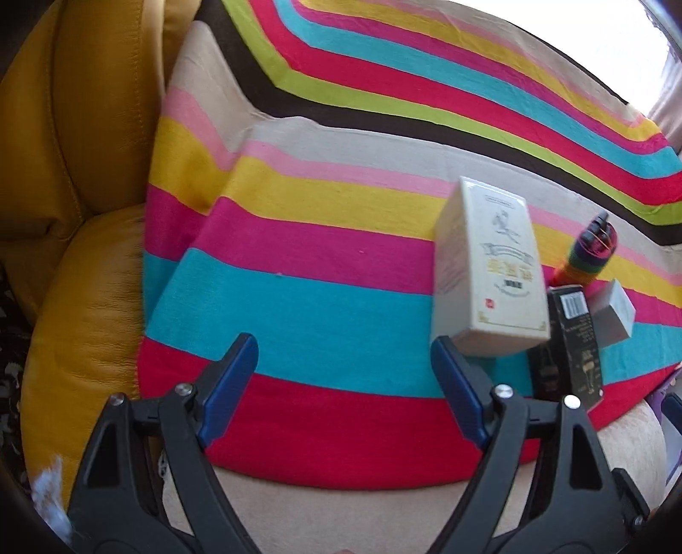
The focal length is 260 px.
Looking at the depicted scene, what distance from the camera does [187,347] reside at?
13.9 cm

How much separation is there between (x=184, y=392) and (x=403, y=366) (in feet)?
0.386

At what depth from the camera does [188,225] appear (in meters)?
0.176

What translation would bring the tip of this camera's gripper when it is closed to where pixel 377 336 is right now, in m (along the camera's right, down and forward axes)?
(0.020, 0.007, 0.022)

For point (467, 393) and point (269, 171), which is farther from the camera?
point (269, 171)

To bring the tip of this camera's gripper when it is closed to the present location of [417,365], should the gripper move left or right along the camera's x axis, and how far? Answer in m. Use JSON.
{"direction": "right", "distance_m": 0.044}

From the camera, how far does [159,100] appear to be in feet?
0.523

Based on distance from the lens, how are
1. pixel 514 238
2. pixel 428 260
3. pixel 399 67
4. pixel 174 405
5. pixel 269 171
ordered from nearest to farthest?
pixel 174 405 < pixel 514 238 < pixel 428 260 < pixel 269 171 < pixel 399 67

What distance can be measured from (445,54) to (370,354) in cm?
43.9

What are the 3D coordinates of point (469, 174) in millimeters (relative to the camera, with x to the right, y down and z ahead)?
(123, -90, 224)

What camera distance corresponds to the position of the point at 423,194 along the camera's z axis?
0.207 metres

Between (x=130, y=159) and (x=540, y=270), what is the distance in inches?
12.74

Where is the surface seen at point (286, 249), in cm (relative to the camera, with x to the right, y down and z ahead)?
(-4.0, -1.2, 17.8)

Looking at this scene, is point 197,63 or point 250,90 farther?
point 250,90

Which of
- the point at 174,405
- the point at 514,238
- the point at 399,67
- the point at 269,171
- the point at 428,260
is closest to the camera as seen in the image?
the point at 174,405

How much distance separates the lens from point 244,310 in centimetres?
15.6

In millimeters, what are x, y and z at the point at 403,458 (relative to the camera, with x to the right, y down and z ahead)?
(34, 109, 117)

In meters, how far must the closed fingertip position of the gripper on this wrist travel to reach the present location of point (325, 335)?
0.025

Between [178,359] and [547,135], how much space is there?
52.7 cm

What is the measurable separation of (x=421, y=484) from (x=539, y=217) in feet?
0.817

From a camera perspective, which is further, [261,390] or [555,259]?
[555,259]

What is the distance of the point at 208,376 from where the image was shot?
79 mm

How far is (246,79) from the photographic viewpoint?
200 mm

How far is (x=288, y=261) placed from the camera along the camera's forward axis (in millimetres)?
174

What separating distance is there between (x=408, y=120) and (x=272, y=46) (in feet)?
0.607

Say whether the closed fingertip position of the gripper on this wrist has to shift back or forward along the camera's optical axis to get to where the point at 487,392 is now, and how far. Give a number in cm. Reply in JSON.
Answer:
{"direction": "back", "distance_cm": 5.9}

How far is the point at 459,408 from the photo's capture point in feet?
0.257
